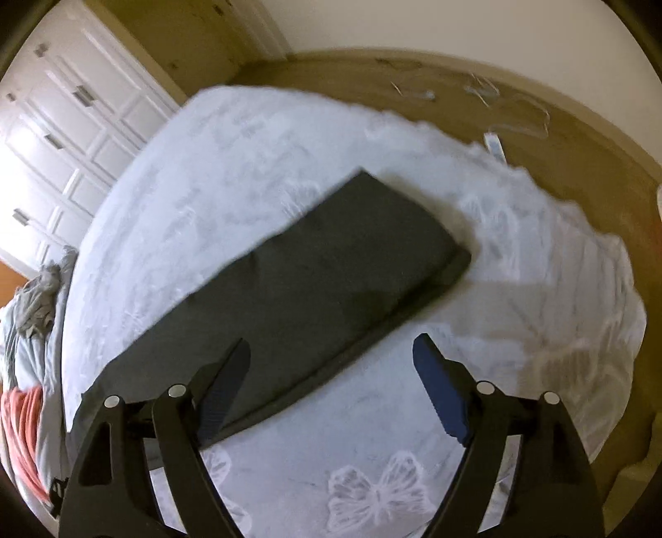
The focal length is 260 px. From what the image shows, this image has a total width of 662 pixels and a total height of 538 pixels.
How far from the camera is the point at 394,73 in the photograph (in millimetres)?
1134

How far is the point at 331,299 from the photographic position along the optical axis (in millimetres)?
168

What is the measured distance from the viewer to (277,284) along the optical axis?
0.19 metres

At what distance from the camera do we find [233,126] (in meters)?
0.41

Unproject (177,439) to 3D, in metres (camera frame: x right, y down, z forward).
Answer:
(-0.041, 0.045, 0.047)

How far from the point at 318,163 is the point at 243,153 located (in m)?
0.15

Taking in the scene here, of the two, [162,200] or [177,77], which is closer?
[162,200]

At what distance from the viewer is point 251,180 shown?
28.2 centimetres

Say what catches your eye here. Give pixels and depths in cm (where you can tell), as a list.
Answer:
- pants [314, 282]: 17.8 cm
- orange cable [22, 434]

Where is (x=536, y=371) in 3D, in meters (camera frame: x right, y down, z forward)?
(0.119, 0.059, 0.103)

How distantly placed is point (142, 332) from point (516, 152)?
105.2 cm

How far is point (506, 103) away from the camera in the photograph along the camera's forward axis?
71.4 cm

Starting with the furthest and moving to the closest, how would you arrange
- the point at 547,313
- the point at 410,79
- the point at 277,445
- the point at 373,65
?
the point at 373,65
the point at 410,79
the point at 277,445
the point at 547,313

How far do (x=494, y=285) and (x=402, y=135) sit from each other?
168mm

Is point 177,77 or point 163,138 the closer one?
point 163,138

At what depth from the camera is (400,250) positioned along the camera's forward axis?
162 mm

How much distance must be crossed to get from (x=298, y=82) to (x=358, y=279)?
2.07 meters

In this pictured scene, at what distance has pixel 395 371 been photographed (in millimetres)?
138
